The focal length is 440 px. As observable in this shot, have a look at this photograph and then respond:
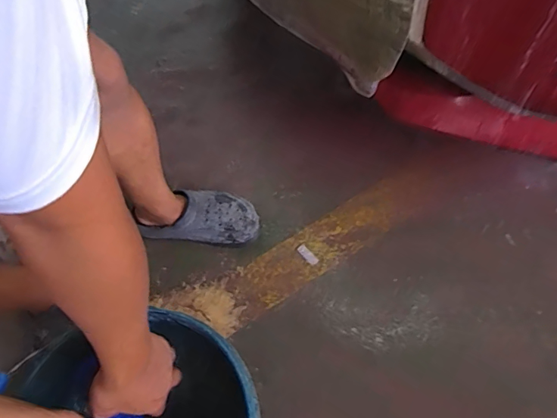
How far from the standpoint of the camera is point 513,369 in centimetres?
86.1

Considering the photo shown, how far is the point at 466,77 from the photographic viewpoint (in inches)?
27.40

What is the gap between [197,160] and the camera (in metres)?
1.10

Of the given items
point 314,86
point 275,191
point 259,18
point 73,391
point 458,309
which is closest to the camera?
point 73,391

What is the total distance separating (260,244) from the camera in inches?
38.56

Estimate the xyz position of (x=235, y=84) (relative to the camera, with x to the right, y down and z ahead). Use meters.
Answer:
(-0.117, -0.339, 1.207)

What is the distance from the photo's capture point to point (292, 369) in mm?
891

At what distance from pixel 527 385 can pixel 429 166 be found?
48.0 centimetres

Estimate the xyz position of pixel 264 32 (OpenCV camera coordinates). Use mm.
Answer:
(-40, -500, 1256)

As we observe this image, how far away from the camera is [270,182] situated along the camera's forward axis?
3.425 ft

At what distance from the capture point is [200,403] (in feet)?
2.19

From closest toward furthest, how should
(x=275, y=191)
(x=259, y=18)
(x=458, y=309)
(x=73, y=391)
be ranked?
(x=73, y=391) → (x=458, y=309) → (x=275, y=191) → (x=259, y=18)

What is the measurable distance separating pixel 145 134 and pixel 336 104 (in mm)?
540

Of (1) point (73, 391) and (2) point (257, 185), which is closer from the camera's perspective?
(1) point (73, 391)

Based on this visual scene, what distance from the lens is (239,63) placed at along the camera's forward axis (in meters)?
1.24

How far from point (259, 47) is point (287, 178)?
43.5 centimetres

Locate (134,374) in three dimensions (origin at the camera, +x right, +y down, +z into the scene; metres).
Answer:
(-0.152, 0.174, 0.465)

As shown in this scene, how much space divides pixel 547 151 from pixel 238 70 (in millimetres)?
791

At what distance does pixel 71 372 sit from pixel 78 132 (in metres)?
0.49

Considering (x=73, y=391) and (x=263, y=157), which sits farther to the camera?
(x=263, y=157)

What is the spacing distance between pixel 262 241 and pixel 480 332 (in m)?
0.48

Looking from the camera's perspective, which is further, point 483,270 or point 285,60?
point 285,60

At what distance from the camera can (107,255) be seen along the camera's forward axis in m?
0.32
